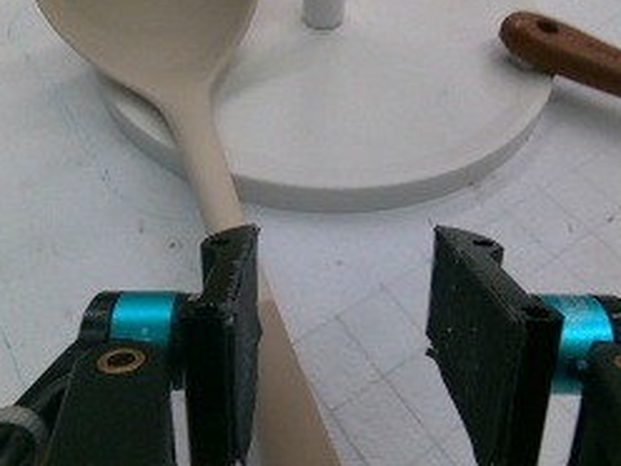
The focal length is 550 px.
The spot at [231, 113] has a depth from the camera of 21 centimetres.
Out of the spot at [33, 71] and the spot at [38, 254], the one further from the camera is the spot at [33, 71].
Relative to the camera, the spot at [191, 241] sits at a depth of 19 centimetres.
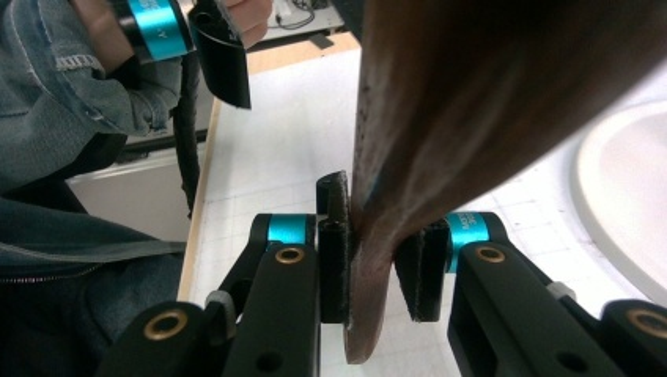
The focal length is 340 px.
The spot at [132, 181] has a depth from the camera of 133 centimetres.
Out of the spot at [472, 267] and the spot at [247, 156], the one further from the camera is the spot at [247, 156].
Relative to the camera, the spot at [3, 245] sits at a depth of 26 centimetres.
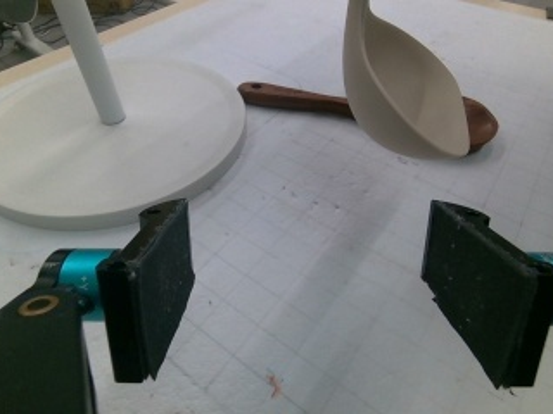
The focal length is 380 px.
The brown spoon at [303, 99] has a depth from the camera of 32 centimetres.
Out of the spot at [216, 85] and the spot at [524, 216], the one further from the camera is the spot at [216, 85].
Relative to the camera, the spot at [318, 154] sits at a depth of 29 centimetres.
